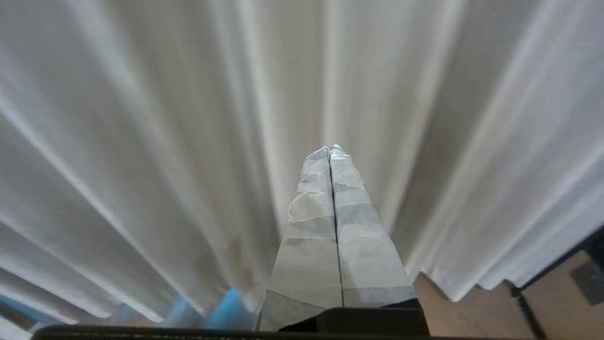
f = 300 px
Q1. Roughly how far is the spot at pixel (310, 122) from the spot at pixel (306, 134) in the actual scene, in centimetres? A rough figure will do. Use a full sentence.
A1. Between the spot at pixel (310, 122) and the spot at pixel (306, 134), the distance is 3 cm.

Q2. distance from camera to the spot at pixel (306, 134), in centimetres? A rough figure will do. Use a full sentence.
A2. In this image, the depth of the spot at pixel (306, 134) is roughly 60 cm.

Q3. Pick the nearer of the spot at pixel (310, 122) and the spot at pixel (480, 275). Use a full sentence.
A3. Weighing the spot at pixel (310, 122) against the spot at pixel (480, 275) for camera distance, the nearer is the spot at pixel (310, 122).

